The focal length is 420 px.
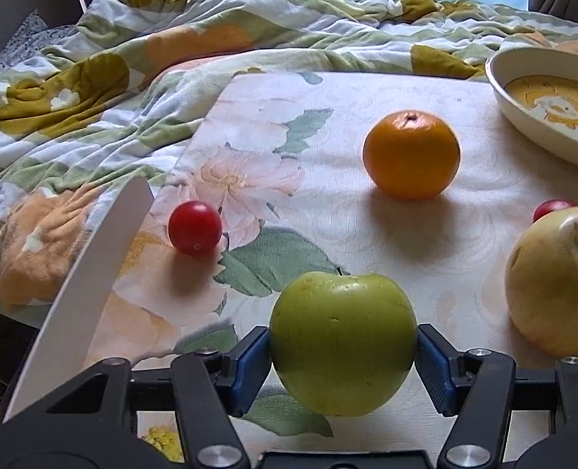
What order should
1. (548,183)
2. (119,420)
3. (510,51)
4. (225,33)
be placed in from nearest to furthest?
(119,420) < (548,183) < (510,51) < (225,33)

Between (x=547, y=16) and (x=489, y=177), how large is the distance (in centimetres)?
122.3

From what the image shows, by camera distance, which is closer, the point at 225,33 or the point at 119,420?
the point at 119,420

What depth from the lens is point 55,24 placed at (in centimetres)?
118.3

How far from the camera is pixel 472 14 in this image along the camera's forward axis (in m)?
0.941

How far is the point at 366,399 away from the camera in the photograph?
127 millimetres

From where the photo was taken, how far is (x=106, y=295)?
214 mm

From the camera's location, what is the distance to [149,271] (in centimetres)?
22.8

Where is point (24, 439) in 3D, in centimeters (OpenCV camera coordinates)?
(-5.0, 3.7, 6.0)

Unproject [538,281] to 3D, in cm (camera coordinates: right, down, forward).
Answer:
(10.2, 1.9, 15.1)

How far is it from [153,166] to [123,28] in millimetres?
545

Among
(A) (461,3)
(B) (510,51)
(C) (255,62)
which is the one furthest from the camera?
(A) (461,3)

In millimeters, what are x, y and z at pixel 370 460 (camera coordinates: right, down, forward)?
(12, 36, 60)

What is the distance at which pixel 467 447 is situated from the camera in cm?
5.9

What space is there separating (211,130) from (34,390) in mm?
231

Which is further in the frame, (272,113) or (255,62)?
(255,62)

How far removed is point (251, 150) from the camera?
30.1 cm

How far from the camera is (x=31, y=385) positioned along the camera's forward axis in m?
0.149

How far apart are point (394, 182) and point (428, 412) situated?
5.00 inches

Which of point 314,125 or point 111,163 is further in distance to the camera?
point 111,163

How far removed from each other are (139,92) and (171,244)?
714 mm

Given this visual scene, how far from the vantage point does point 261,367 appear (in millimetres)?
127

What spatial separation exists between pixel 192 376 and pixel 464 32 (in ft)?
3.441
